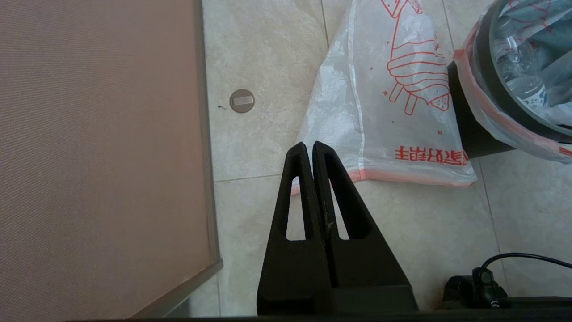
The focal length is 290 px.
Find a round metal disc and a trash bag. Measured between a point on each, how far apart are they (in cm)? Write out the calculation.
Round metal disc: at (241, 97), depth ≈ 70.1 cm
Trash bag: at (380, 113), depth ≈ 57.5 cm
Difference across the image ≈ 29.8 cm
Depth difference = 70.1 - 57.5 = 12.6 cm
Distance = √(difference across the image² + depth difference²) = √(29.8² + 12.6²) = 32.4 cm
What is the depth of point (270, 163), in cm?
66.7
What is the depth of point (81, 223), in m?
0.27
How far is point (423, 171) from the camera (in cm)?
56.2
